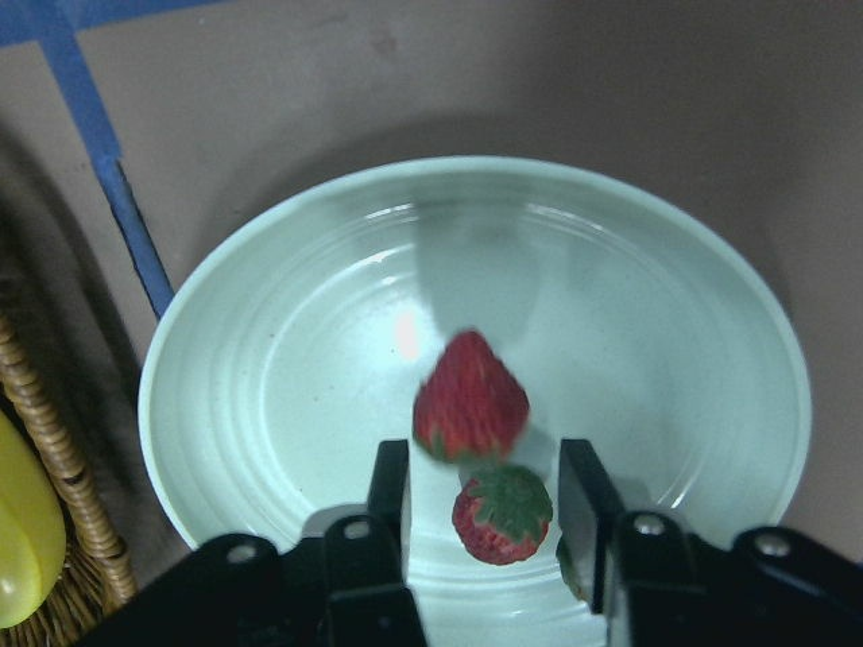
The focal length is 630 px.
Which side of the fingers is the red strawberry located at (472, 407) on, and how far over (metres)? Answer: Just about 0.004 metres left.
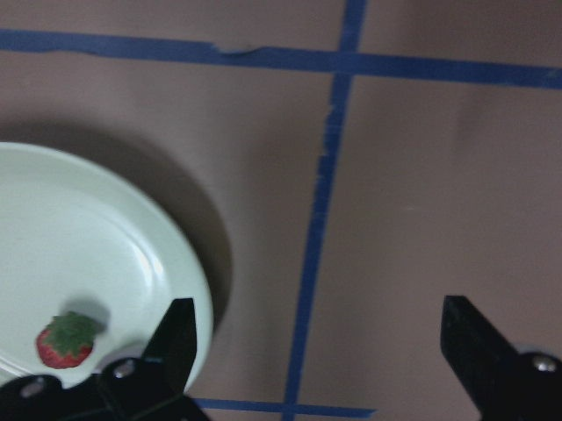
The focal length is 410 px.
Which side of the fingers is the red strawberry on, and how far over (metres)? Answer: Just about 0.142 metres left.
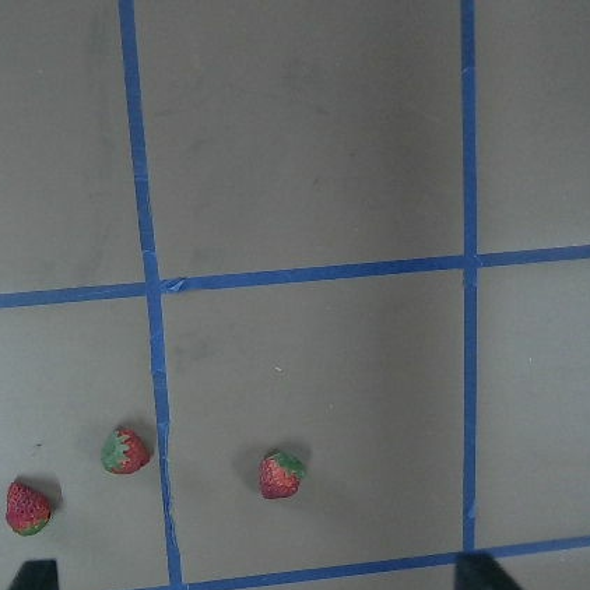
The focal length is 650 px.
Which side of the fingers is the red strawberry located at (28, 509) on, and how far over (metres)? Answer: Just about 0.138 metres left.
